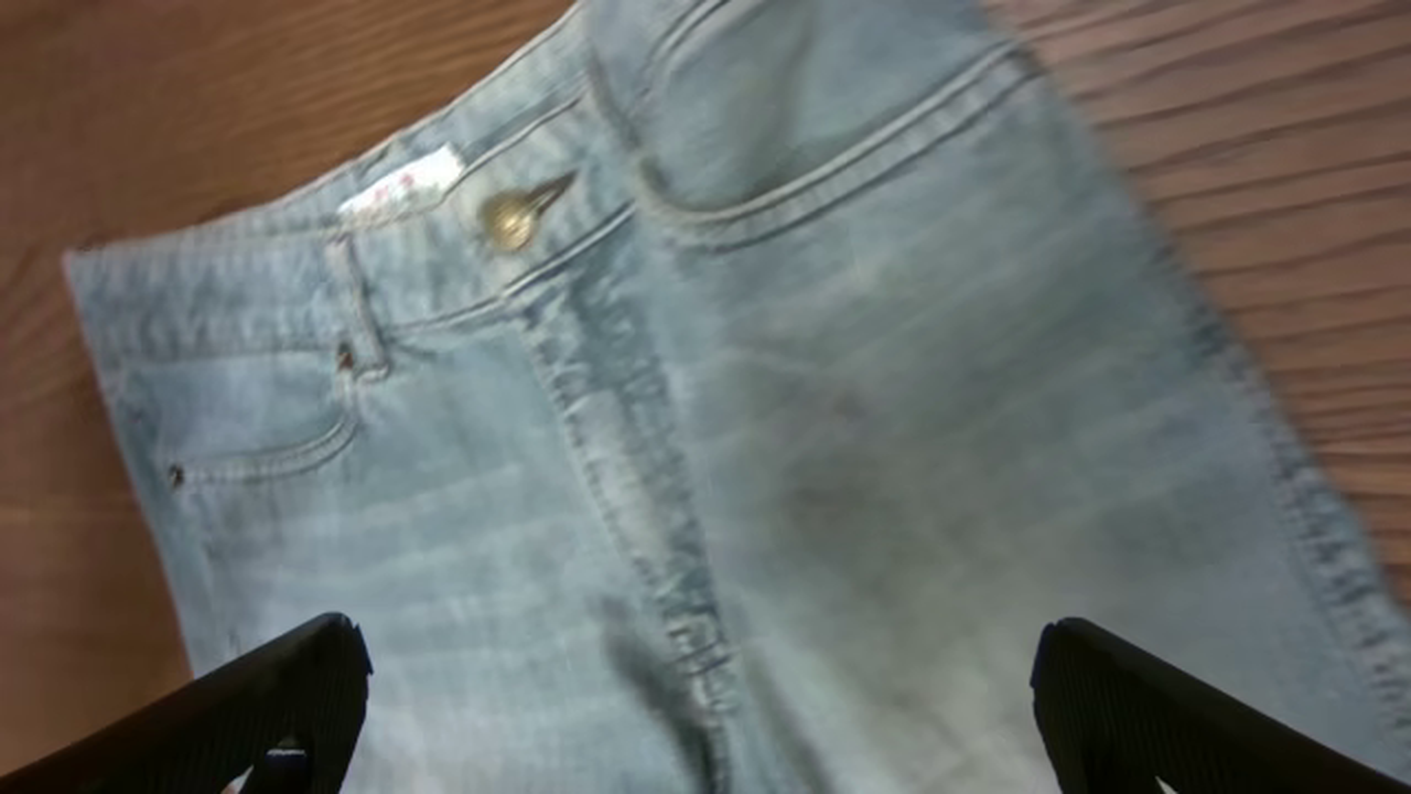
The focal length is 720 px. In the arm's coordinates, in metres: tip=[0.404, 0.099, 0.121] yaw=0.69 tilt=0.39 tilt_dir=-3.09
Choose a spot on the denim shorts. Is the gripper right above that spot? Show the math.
Denim shorts: pixel (713, 409)
Where the gripper would land: (836, 428)
Offset right in the image ≈ -0.039 m
Offset up in the image ≈ 0.003 m
Image right, in the arm's axes = (cos(yaw), sin(yaw)) = (cos(0.69), sin(0.69)) = (0.771, 0.637)
Image up, in the arm's axes = (-sin(yaw), cos(yaw)) = (-0.637, 0.771)
Move = offset right · image right + offset up · image up = -0.039 · (0.771, 0.637) + 0.003 · (-0.637, 0.771) = (-0.032, -0.023) m
Target = tip + move = (0.404, 0.099) + (-0.032, -0.023) = (0.372, 0.076) m
Distance to move = √((-0.032)² + (-0.023)²) = 0.039 m
Lined up (within 0.02 m)? 0.039 ≥ 0.02, so no
